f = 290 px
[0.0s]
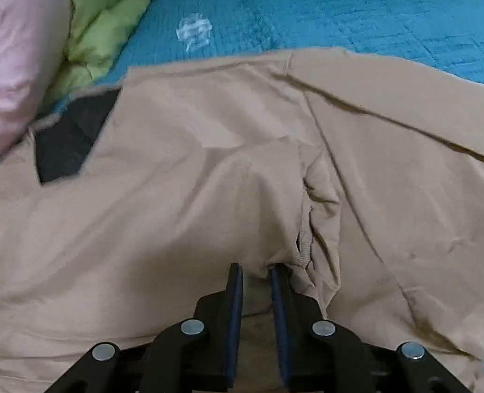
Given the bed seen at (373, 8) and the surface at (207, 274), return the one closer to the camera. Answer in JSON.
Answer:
{"result": "surface at (207, 274)"}
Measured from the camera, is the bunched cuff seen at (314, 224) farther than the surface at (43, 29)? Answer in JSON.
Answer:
{"result": false}
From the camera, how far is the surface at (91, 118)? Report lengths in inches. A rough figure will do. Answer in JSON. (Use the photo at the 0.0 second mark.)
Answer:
{"result_in": 9}
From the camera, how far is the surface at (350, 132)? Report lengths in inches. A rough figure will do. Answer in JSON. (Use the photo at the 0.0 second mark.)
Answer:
{"result_in": 6}
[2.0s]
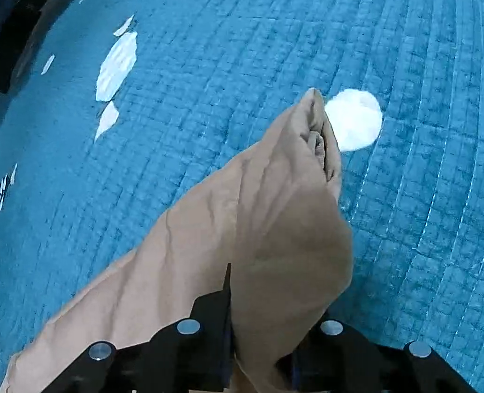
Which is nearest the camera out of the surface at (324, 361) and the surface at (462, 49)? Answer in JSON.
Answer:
{"result": "surface at (324, 361)"}
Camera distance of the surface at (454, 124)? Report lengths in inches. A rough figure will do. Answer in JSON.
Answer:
{"result_in": 5}
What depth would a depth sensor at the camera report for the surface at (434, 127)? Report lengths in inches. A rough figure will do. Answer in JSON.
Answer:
{"result_in": 5}
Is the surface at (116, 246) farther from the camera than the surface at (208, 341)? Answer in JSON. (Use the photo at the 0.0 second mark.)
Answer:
{"result": true}
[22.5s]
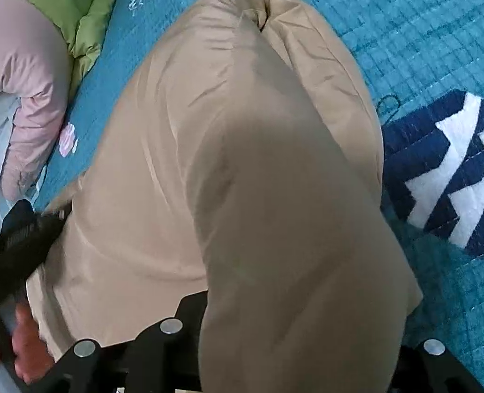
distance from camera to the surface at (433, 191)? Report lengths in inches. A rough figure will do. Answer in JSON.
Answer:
{"result_in": 4}
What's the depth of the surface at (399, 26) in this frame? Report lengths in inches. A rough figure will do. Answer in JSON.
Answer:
{"result_in": 4}
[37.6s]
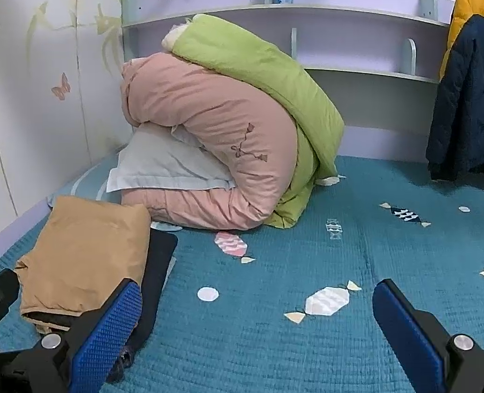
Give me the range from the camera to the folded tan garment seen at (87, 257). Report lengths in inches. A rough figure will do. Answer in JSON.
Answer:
{"result_in": 17}
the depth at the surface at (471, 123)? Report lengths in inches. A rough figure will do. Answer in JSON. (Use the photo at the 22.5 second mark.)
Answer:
{"result_in": 4}
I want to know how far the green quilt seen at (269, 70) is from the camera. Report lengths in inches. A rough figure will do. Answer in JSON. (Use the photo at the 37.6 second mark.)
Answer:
{"result_in": 30}
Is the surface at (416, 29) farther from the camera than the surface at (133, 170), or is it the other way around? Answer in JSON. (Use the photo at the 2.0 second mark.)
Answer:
{"result": "surface at (133, 170)"}
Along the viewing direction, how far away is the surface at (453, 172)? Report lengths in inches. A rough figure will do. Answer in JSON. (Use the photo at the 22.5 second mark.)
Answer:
{"result_in": 4}
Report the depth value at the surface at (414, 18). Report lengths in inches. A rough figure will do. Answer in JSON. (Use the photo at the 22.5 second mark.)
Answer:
{"result_in": 4}
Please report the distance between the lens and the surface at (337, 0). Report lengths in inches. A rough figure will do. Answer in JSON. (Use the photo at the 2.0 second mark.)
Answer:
{"result_in": 7}
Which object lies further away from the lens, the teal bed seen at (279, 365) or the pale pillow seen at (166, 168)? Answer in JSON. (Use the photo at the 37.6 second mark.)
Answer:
{"result": "pale pillow"}
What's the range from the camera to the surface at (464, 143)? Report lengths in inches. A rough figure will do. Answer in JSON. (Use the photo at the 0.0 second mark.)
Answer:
{"result_in": 5}
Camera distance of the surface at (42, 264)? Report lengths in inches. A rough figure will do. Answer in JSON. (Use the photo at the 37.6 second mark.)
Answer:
{"result_in": 16}
